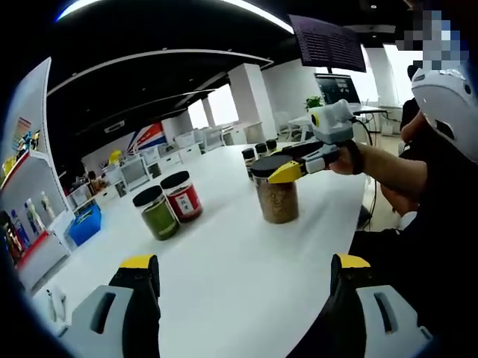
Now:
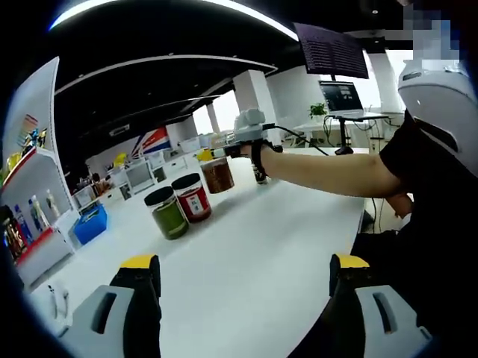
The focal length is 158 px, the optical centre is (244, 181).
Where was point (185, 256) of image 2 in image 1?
[175, 259]
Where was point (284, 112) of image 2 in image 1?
[280, 106]
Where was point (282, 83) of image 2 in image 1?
[278, 76]
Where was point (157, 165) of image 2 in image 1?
[152, 161]
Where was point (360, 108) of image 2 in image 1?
[357, 102]
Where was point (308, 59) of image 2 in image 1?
[304, 51]
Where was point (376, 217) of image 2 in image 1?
[374, 212]
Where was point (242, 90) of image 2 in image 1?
[237, 84]
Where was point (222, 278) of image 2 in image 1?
[211, 283]
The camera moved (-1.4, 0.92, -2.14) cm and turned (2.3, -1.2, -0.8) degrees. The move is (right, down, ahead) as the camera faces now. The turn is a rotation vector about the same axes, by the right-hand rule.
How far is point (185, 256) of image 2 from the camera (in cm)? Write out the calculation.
In image 1: (175, 259)
Lens distortion: too large to triangulate
Depth ≈ 29.9 cm
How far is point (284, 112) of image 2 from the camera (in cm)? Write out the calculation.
In image 1: (280, 106)
Lens distortion: too large to triangulate
Depth ≈ 486.8 cm
